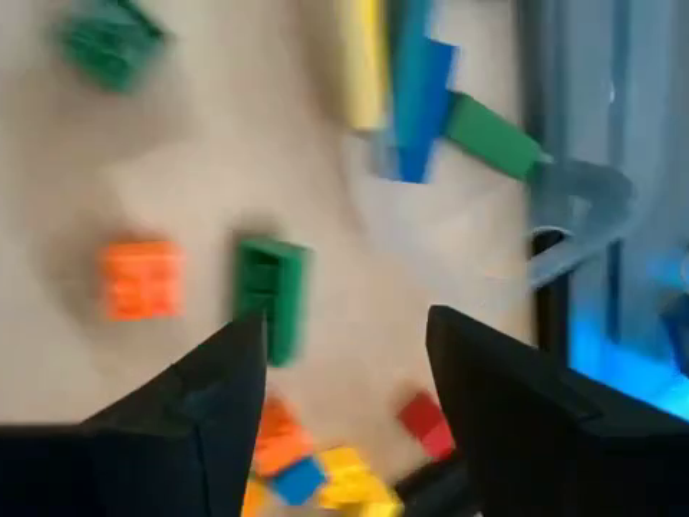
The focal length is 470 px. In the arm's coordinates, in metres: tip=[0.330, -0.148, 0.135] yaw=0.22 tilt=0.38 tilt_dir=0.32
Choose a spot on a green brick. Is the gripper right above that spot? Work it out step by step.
Green brick: at (272, 293)
Where the gripper would land: (215, 211)
Gap right in the image ≈ 0.022 m
Gap up in the image ≈ -0.040 m
Image right, in the arm's axes = (cos(yaw), sin(yaw)) = (cos(0.22), sin(0.22)) = (0.976, 0.218)
Image up, in the arm's axes = (-sin(yaw), cos(yaw)) = (-0.218, 0.976)
Move = gap right × image right + gap up × image up = 0.022 × (0.976, 0.218) + (-0.040) × (-0.218, 0.976) = (0.030, -0.034) m
Goal = tip + move = (0.330, -0.148) + (0.030, -0.034) = (0.360, -0.182) m
Length of the move = √(0.030² + (-0.034)²) = 0.045 m
Lined up (within 0.02 m)? 0.045 ≥ 0.02, so no
